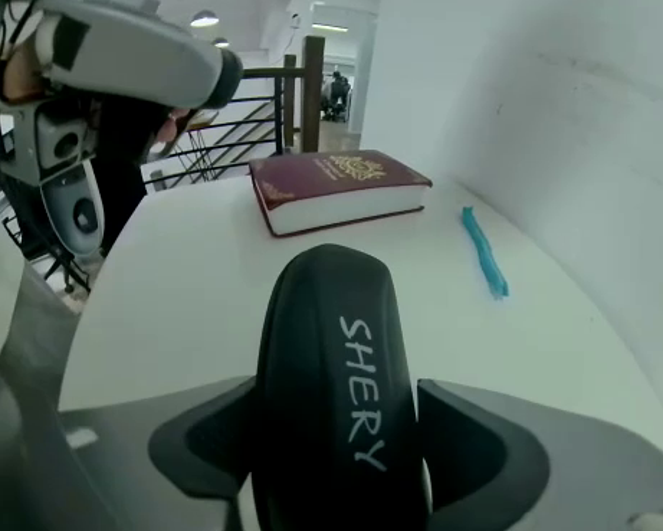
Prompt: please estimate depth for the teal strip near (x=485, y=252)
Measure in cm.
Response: 21.9 centimetres

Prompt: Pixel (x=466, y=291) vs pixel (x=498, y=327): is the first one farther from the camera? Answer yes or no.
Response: Yes

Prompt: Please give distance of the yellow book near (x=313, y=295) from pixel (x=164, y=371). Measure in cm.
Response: Not in this picture

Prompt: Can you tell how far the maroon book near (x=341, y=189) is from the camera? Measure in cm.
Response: 22.7 centimetres

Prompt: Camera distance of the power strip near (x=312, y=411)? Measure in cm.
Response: Not in the image

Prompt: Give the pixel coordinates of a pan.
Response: Not visible

